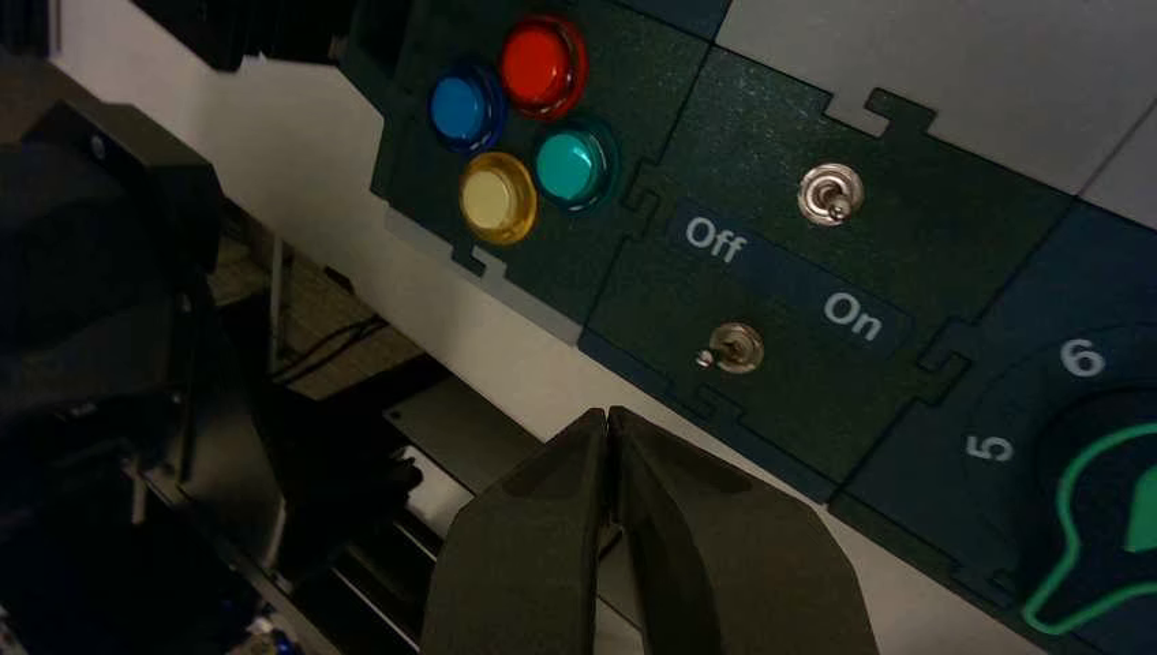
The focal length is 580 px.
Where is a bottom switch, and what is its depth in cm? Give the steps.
Location: (734, 350)
Edge pixels: (709, 342), (764, 354)
Apparent size = √((764 - 709)² + (354 - 342)²) = 56 px
True size ≈ 1.7 cm
Distance from the camera = focal length · true size / apparent size = 580 · 1.7 / 56 = 17.6 cm
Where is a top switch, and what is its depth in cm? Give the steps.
Location: (830, 194)
Edge pixels: (830, 163), (830, 225)
Apparent size = 225 - 163 = 62 px
True size ≈ 1.7 cm
Distance from the camera = focal length · true size / apparent size = 580 · 1.7 / 62 = 15.9 cm
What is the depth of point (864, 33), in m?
0.149
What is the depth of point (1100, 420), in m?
0.137
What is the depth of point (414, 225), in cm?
23.9
